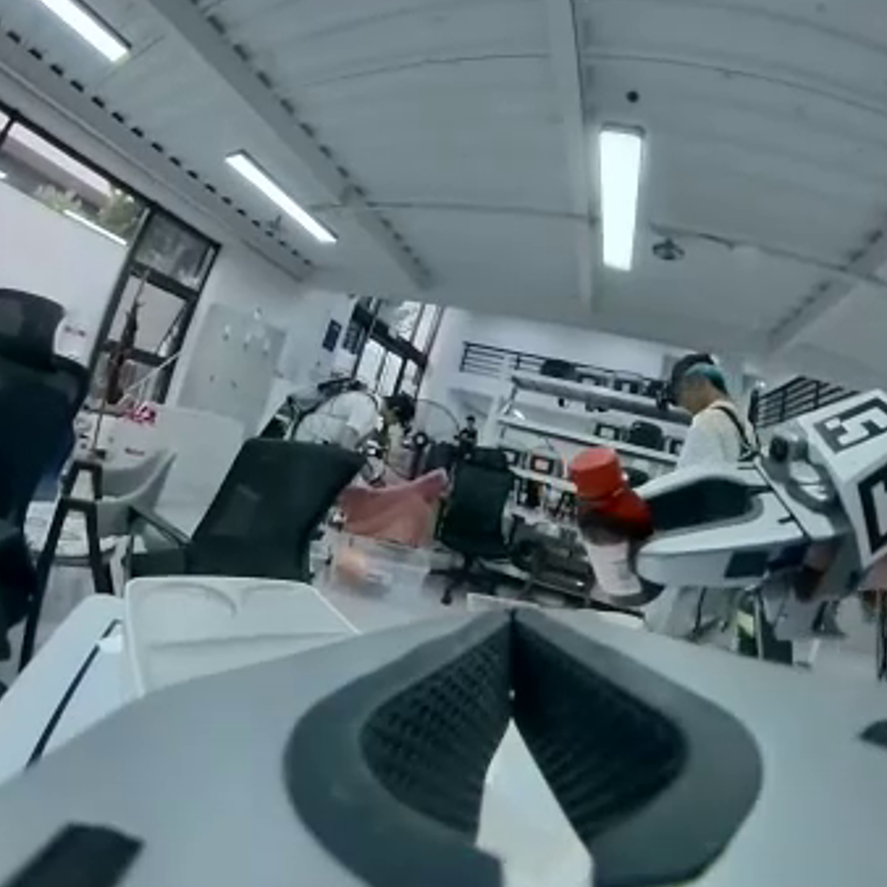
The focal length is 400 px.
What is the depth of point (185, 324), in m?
3.526
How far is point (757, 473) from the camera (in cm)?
24.7
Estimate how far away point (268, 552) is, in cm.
110.6
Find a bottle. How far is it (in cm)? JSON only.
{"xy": [612, 518], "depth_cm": 22.6}
